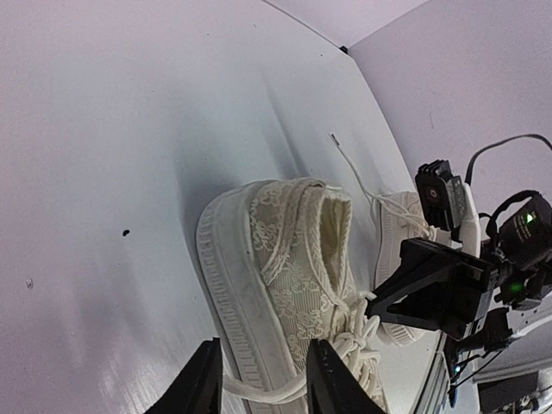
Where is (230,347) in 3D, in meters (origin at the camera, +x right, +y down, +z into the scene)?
(-0.024, 0.091, 0.168)

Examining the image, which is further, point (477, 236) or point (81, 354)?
point (477, 236)

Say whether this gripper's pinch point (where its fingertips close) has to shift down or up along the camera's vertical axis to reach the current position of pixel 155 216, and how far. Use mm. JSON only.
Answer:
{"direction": "up", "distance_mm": 43}

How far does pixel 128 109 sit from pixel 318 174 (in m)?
0.216

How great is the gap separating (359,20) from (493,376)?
3.471ft

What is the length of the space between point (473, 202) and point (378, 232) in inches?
7.92

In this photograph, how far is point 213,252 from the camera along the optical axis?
16.6 centimetres

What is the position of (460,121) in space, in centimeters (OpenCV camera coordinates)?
(49.0, -20.5, 62.3)

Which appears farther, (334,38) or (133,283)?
(334,38)

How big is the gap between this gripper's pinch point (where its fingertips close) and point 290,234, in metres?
0.065

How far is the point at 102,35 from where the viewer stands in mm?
174

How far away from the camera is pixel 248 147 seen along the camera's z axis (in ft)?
0.836

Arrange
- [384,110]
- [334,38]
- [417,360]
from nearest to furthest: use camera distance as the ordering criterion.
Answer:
1. [417,360]
2. [334,38]
3. [384,110]

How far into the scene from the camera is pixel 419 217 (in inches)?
14.55

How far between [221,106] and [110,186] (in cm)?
13.1

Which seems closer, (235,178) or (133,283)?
(133,283)

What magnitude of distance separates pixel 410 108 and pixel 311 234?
0.718 meters

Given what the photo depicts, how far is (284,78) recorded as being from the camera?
359 millimetres

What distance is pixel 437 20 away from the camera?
605 millimetres

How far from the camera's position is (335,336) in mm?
151

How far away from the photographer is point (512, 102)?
0.524 metres

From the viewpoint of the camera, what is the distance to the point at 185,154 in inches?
7.82

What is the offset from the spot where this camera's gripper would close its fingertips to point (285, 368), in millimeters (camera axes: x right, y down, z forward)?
(9, 39, 49)

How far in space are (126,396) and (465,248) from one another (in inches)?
10.47

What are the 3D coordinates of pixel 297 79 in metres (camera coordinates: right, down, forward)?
(0.042, -0.172, 0.389)

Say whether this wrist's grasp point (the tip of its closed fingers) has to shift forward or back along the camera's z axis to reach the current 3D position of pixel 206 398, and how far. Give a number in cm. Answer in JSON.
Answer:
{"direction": "back", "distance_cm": 2.4}

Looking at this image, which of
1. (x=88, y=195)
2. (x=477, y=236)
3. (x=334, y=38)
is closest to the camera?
(x=88, y=195)
